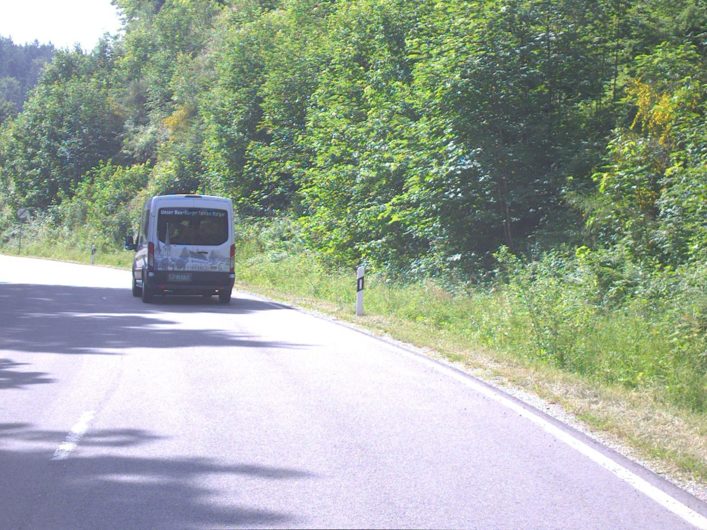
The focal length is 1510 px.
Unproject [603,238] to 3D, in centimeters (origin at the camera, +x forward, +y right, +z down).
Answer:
(2913, 479, -51)

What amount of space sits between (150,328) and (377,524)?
672 inches

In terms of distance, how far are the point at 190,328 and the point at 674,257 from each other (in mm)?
7983

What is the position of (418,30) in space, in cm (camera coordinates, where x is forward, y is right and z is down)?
(3934, 169, -605)

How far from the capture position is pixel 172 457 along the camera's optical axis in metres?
10.6

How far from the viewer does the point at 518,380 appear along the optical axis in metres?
16.6

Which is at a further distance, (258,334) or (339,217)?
(339,217)

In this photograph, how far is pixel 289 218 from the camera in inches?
2246

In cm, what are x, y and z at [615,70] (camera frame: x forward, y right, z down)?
(3530, 608, -448)

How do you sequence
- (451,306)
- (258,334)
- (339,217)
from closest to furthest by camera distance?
1. (258,334)
2. (451,306)
3. (339,217)

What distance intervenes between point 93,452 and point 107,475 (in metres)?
1.07

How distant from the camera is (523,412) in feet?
44.3

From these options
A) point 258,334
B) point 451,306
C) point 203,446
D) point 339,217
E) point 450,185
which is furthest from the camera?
point 339,217

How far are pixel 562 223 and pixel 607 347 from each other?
1020 centimetres

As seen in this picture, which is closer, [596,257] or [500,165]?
[596,257]

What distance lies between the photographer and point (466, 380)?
16.6 metres

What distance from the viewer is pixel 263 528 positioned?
7.99 metres

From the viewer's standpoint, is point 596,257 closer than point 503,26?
Yes

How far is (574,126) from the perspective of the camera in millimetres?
37633

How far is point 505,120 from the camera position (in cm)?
3269

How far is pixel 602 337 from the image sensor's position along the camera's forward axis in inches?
847

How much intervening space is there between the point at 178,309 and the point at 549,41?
10.2m

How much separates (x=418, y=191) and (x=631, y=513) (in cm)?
3135
